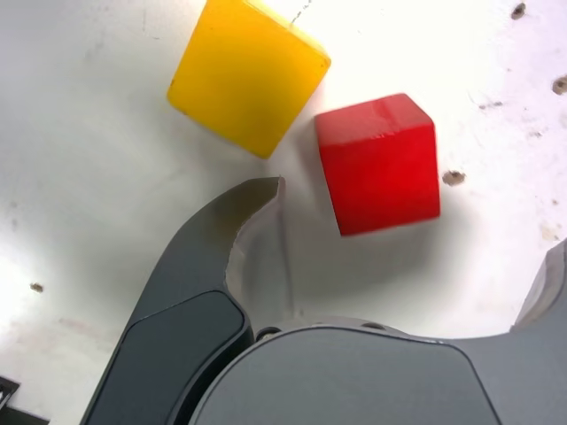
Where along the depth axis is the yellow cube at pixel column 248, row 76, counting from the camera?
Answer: 10.8 centimetres
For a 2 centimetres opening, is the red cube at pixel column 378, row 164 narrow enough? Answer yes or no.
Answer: No
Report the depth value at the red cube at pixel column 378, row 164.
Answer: 12.0 centimetres
